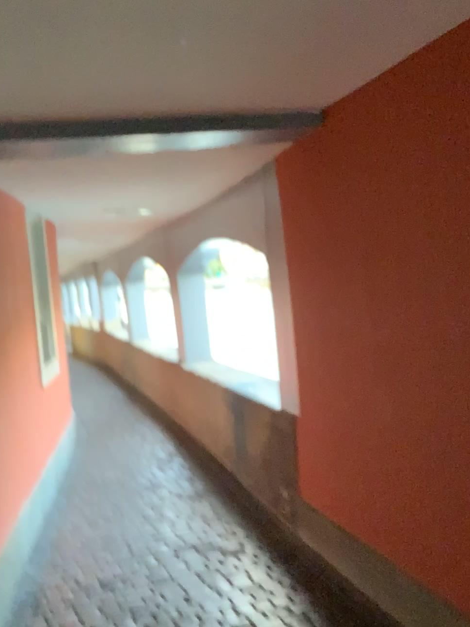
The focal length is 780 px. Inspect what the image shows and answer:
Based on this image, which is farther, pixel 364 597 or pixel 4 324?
pixel 4 324

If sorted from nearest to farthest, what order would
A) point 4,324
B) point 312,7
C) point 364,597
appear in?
point 312,7, point 364,597, point 4,324

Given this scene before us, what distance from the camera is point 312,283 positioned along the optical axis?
3666mm

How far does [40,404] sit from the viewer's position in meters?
4.89

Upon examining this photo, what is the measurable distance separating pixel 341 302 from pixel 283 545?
4.81 feet

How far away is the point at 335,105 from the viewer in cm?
314

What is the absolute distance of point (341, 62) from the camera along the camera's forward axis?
2.52m

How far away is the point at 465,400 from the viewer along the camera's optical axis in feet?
8.15

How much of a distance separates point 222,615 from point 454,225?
74.0 inches

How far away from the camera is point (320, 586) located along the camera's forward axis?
11.4 ft

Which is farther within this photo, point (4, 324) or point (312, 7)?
point (4, 324)

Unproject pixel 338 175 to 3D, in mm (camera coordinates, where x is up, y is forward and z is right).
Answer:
(574, 3245, 429)

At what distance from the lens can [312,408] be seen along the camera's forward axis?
3813 millimetres

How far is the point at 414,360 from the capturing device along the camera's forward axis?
9.12ft

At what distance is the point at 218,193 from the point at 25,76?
7.59 ft

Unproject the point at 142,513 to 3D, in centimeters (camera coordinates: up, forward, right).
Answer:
(-123, 482, -57)

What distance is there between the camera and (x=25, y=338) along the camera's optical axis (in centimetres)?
488

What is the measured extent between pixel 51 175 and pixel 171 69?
138 centimetres

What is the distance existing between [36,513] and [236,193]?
2.16 m

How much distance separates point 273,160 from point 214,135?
0.80 m

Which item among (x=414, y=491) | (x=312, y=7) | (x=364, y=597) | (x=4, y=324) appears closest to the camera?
(x=312, y=7)

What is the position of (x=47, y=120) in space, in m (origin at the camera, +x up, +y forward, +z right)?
(0.70, 2.82, -0.68)
